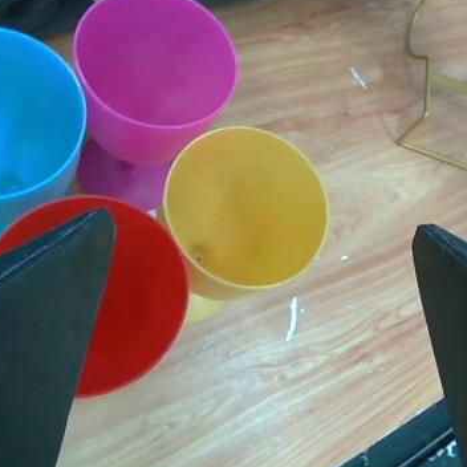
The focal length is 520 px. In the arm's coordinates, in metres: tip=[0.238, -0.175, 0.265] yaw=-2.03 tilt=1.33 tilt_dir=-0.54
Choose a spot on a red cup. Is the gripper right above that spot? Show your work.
Red cup: at (145, 296)
Going straight down, the gripper lands at: (194, 292)
Gap right in the image ≈ -0.017 m
Gap up in the image ≈ 0.004 m
Image right, in the arm's axes = (cos(yaw), sin(yaw)) = (cos(-2.03), sin(-2.03)) = (-0.443, -0.896)
Image up, in the arm's axes = (-sin(yaw), cos(yaw)) = (0.896, -0.443)
Move = gap right * image right + gap up * image up = -0.017 * (-0.443, -0.896) + 0.004 * (0.896, -0.443) = (0.011, 0.013) m
New position = tip + move = (0.238, -0.175) + (0.011, 0.013) = (0.249, -0.162) m
Length of the move = sqrt(0.011^2 + 0.013^2) = 0.017 m
Lined up (within 0.02 m)? 0.017 < 0.02, so yes
